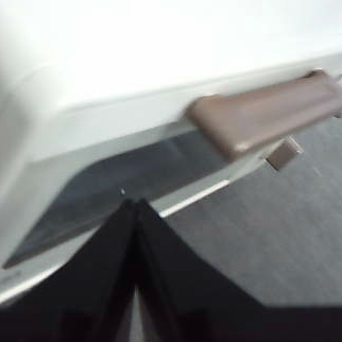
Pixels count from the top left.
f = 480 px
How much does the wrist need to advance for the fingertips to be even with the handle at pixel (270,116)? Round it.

about 4 inches

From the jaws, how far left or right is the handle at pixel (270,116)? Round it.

2 inches to the right

